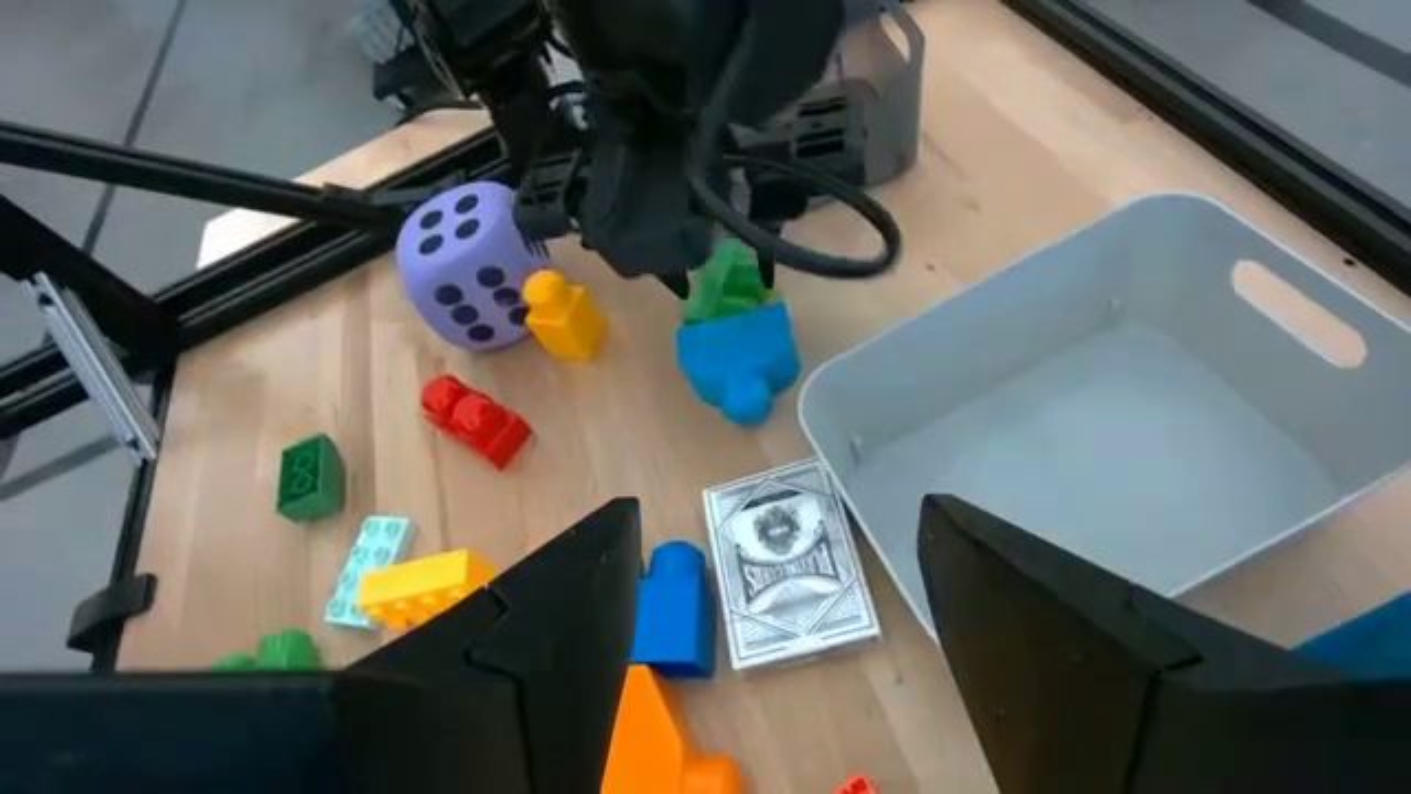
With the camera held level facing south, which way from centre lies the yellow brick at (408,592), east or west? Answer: east
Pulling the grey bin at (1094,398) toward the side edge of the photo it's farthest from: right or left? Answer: left
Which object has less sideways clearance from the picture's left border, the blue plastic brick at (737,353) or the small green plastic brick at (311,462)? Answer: the small green plastic brick
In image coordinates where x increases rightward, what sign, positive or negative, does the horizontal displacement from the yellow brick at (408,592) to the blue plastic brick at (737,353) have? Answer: positive
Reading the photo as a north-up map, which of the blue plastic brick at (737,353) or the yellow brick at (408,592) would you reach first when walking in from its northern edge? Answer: the blue plastic brick
